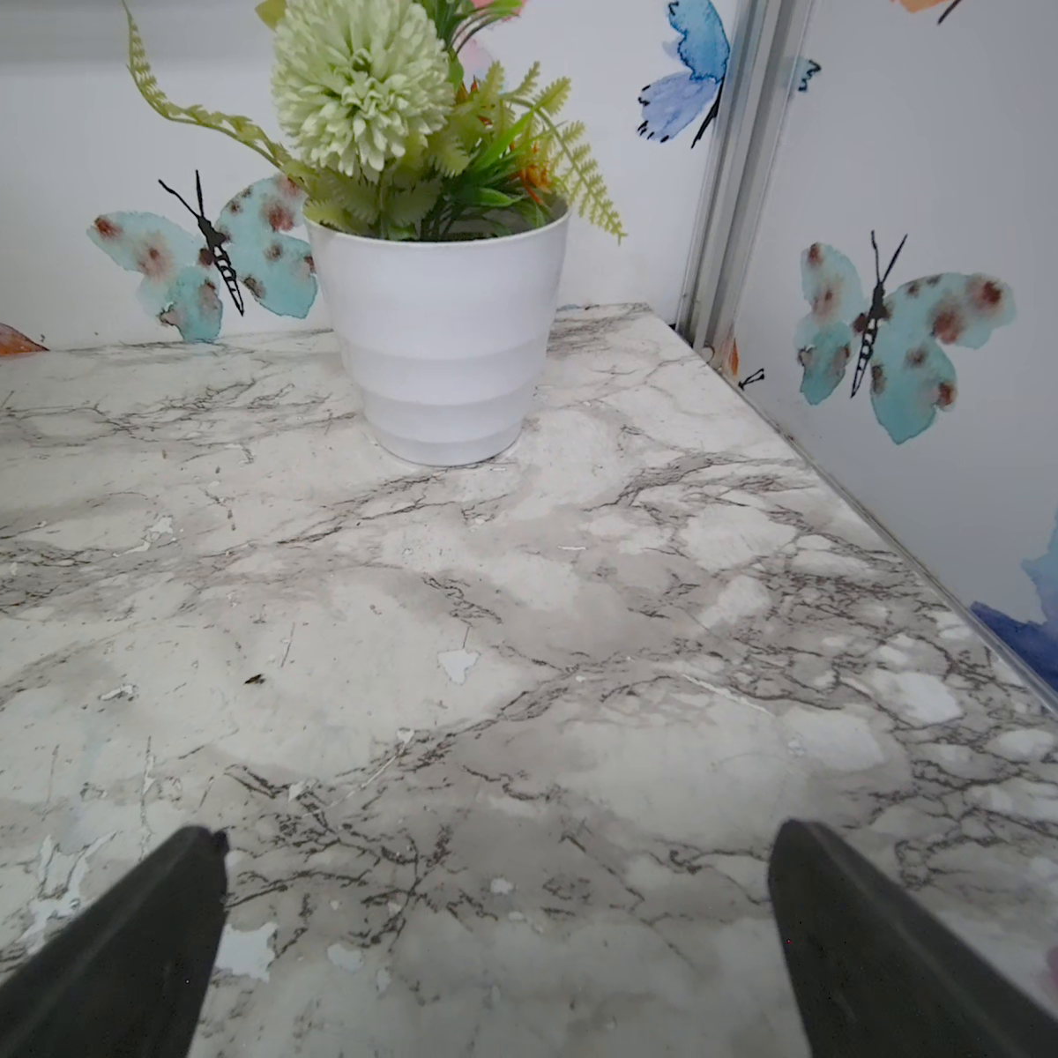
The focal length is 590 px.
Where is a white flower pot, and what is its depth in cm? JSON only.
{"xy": [441, 314], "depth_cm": 25.9}
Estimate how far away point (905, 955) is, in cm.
6.6
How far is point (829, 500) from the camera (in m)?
0.31
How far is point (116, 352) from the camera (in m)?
0.43
